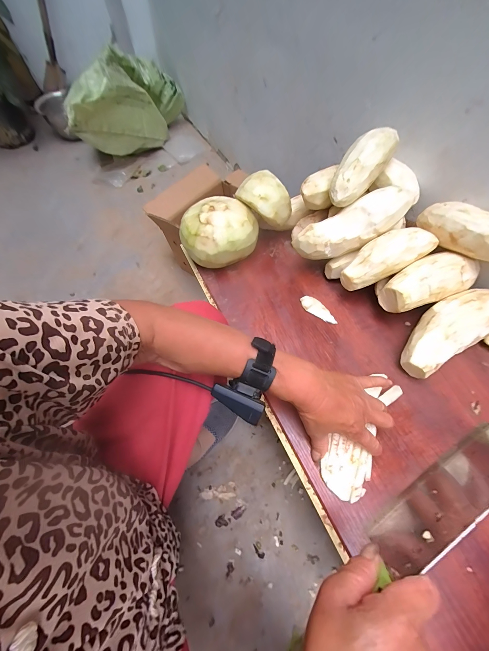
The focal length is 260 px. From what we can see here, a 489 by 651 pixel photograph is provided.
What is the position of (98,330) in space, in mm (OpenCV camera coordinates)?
(-130, 5, 231)

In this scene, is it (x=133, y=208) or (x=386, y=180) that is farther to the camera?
(x=133, y=208)

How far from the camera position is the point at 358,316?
1.500ft

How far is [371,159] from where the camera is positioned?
39.1 centimetres

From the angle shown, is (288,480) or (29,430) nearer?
(29,430)

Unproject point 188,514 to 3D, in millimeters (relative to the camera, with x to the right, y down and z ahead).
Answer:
(-123, 415, 567)

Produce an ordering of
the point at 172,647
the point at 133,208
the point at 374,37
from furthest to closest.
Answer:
the point at 133,208 > the point at 374,37 > the point at 172,647

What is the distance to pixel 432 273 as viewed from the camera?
1.263ft

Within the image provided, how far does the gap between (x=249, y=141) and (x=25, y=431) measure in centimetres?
99.6

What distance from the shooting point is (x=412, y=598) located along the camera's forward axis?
0.606 feet

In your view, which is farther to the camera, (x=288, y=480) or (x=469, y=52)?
(x=288, y=480)

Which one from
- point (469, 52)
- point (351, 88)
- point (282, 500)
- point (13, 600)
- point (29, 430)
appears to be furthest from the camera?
point (282, 500)

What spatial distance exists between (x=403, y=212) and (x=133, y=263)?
86.6cm

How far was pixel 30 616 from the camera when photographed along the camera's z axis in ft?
0.54

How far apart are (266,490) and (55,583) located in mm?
483

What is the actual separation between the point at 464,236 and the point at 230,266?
14.78 inches

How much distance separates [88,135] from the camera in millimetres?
1038

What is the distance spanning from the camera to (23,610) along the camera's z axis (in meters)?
0.16

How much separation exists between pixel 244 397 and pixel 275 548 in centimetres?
43.8

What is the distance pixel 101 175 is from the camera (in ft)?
3.92

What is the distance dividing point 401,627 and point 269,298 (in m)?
0.41

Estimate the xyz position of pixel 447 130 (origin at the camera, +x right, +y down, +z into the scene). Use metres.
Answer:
(0.308, -0.296, 0.392)

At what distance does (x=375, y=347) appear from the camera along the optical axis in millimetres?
430
